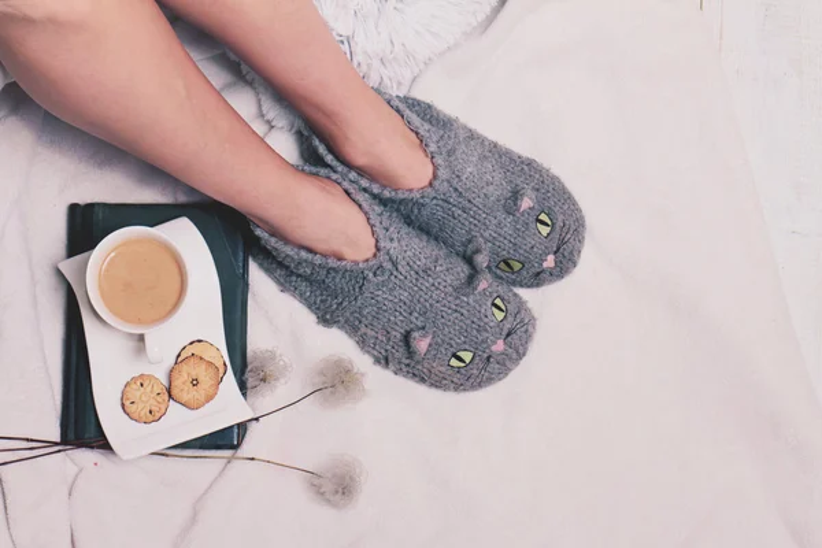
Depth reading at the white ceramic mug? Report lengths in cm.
90.5 cm
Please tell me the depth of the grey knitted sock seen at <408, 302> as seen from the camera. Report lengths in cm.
96.3 cm
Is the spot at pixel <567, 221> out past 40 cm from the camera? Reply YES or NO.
YES
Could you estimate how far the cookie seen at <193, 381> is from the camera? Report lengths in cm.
94.3 cm
